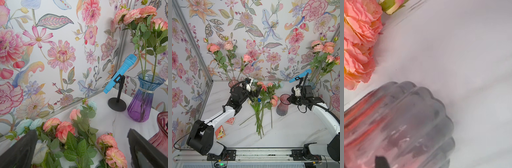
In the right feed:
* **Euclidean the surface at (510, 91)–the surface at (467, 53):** 53 mm.
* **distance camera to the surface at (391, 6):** 260 mm.
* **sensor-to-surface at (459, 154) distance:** 272 mm.
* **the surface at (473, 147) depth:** 270 mm.
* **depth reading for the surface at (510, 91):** 265 mm.
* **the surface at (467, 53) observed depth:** 271 mm.
